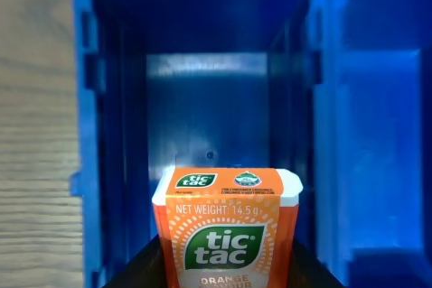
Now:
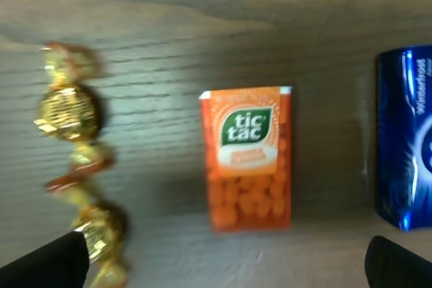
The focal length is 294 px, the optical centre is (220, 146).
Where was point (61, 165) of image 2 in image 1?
out of view
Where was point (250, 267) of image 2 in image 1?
out of view
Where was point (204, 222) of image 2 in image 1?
out of view
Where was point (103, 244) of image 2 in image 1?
out of view
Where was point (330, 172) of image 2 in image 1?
out of view
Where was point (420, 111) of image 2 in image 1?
out of view
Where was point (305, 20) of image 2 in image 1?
out of view
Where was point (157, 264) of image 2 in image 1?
out of view
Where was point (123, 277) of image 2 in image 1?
out of view
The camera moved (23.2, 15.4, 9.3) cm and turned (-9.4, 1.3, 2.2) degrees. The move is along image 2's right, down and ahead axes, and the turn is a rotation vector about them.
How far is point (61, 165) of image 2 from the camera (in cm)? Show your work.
In image 1: out of view, so can't triangulate
Depth by eye ≈ 13.7 cm
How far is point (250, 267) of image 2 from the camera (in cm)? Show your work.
In image 1: out of view, so can't triangulate
Depth by eye ≈ 15.0 cm
